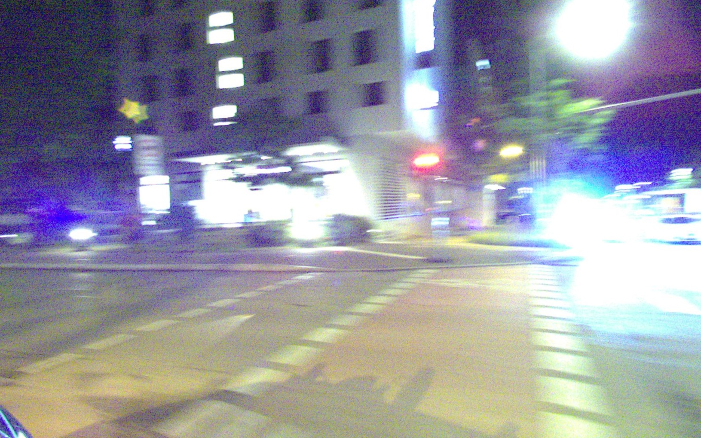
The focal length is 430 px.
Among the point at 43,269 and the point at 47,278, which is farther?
the point at 43,269

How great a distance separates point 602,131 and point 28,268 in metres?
30.8

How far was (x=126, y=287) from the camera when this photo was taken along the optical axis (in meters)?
8.89

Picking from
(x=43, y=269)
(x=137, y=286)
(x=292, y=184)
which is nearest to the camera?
(x=137, y=286)

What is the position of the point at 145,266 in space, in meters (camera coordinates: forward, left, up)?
(11.34, 5.44, -1.21)

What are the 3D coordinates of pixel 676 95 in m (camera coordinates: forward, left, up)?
(15.24, -11.59, 4.28)

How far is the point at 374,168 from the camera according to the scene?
2352 centimetres

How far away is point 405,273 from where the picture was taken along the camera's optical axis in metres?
9.91

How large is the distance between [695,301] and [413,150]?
24.7m

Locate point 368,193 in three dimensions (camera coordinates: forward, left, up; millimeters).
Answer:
(23161, -1013, 1372)

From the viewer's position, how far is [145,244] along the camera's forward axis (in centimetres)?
1709

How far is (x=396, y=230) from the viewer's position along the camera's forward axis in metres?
26.8

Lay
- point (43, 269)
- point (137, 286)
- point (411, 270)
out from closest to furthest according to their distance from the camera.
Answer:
point (137, 286)
point (411, 270)
point (43, 269)

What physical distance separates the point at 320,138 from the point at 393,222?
7.91 meters

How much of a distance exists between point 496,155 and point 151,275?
2209cm

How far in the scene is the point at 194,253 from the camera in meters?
13.5

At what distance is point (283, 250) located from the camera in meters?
13.7

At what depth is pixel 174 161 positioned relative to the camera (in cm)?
2477

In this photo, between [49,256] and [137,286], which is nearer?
[137,286]

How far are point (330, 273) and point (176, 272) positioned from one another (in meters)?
4.06

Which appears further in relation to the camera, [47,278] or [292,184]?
[292,184]

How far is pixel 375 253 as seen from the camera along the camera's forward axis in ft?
43.0

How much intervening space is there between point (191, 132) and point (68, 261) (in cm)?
1694
